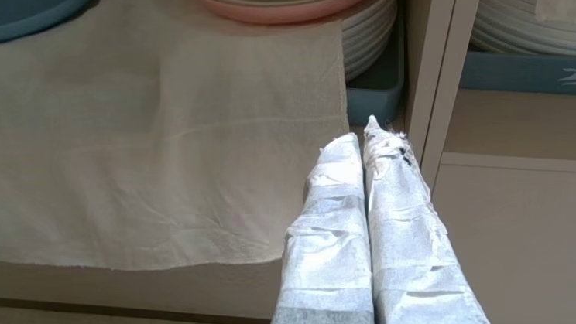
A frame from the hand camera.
Measured from the camera, the closer of the surface at (x=53, y=281) and the surface at (x=77, y=61) is the surface at (x=77, y=61).
In camera coordinates, the surface at (x=245, y=256) has a depth of 501 millimeters.
Looking at the surface at (x=541, y=19) and the surface at (x=452, y=67), the one further back is the surface at (x=541, y=19).
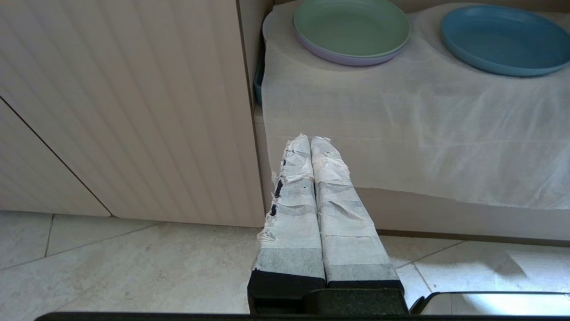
Measured from the camera, the closer of the surface at (x=40, y=294) and the surface at (x=433, y=118) is the surface at (x=433, y=118).
In camera coordinates, the surface at (x=469, y=31) has a depth of 513 millimeters.
Looking at the surface at (x=213, y=196) and the surface at (x=393, y=171), the one further back is the surface at (x=213, y=196).
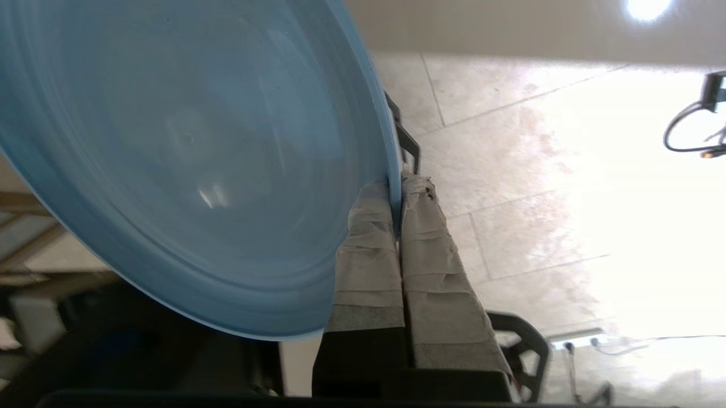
Measured from the camera, the closer of the surface at (x=548, y=250) and the surface at (x=508, y=147) is the surface at (x=508, y=147).
In camera coordinates, the surface at (x=666, y=117) has a depth of 1058 millimeters.
Looking at the surface at (x=260, y=225) and the surface at (x=568, y=145), the one further back is the surface at (x=568, y=145).
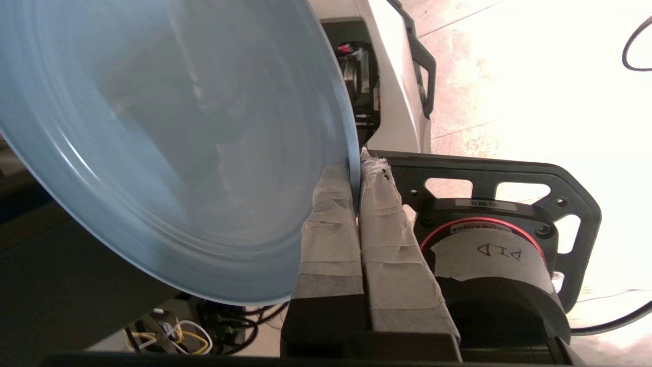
Measured from the camera, the closer of the surface at (x=560, y=195) and the surface at (x=482, y=81) is the surface at (x=560, y=195).
In camera coordinates, the surface at (x=236, y=165) has a depth of 189 millimeters.
Looking at the surface at (x=514, y=97) and the surface at (x=223, y=261), the one further back is the surface at (x=514, y=97).
